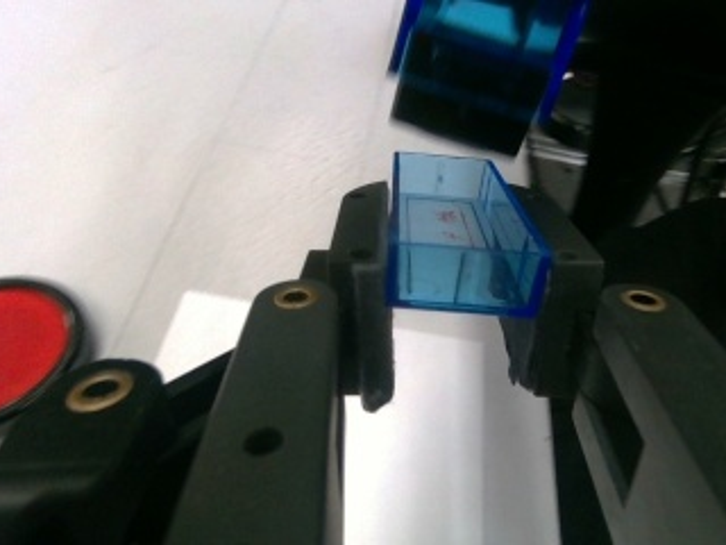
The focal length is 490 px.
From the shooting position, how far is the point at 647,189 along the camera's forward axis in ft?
1.415

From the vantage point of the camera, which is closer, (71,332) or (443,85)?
(443,85)

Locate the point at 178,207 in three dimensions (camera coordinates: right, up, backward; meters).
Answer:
(-0.099, 0.035, -0.276)

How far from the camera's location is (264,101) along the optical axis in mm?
336

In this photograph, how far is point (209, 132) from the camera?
1.027 ft

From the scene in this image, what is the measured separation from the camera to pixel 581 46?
31.3 cm

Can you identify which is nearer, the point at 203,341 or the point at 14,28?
the point at 203,341

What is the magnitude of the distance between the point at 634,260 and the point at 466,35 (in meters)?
0.258

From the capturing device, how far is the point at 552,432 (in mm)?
224

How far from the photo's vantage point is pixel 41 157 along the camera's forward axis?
28.7 cm

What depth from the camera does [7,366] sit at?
0.206 m

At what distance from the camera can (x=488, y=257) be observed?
0.083 m

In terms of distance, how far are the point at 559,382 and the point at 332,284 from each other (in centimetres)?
4.5

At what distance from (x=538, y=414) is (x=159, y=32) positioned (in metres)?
0.361

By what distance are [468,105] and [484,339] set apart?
16.4 centimetres

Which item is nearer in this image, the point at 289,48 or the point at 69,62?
the point at 69,62

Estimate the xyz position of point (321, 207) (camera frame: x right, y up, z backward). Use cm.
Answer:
(-2.3, 3.7, -28.7)
